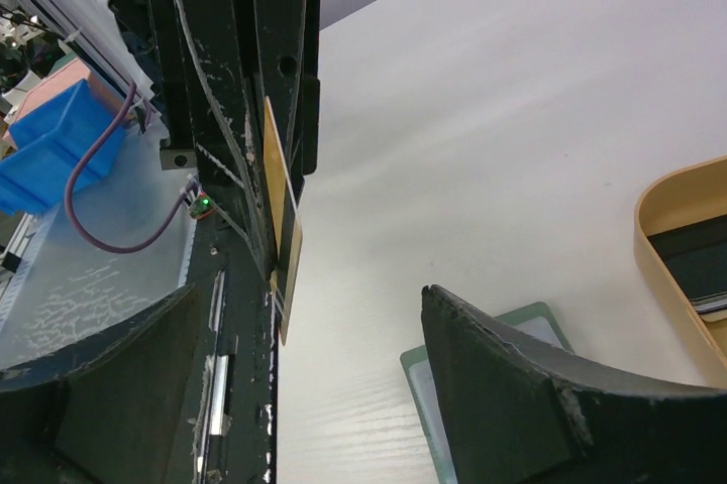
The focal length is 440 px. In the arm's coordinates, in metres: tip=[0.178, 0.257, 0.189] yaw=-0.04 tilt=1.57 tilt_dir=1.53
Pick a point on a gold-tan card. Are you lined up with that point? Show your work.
Gold-tan card: at (278, 191)
Spot straight below the gripper: (440, 434)
Error right in the image ~ -0.003 m
Error up in the image ~ 0.034 m
Image right, in the arm's axes = (cos(yaw), sin(yaw)) = (cos(-0.04), sin(-0.04)) = (0.999, -0.040)
Image up, in the arm's axes = (-sin(yaw), cos(yaw)) = (0.040, 0.999)
Move = error right * image right + error up * image up = -0.003 * (0.999, -0.040) + 0.034 * (0.040, 0.999) = (-0.002, 0.034) m
Target = tip + move = (0.178, 0.257) + (-0.002, 0.034) = (0.176, 0.291) m
Distance to move = sqrt((-0.002)**2 + 0.034**2) = 0.034 m
Lined up (within 0.02 m)? 0.034 >= 0.02, so no
